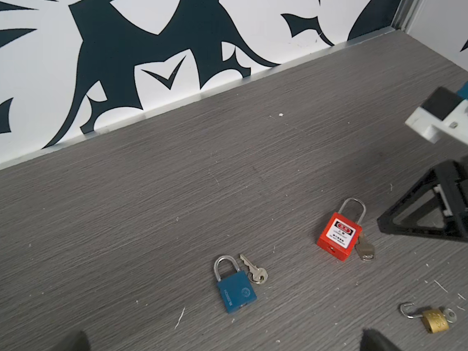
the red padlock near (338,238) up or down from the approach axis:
Down.
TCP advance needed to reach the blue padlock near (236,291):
17.9 cm.
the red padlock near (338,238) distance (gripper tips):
29.7 cm.
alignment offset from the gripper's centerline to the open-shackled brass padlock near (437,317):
24.1 cm to the right and 16.6 cm down.
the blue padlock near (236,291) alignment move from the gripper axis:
2.2 cm to the right and 15.7 cm down.
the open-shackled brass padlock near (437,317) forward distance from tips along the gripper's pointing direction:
15.0 cm.
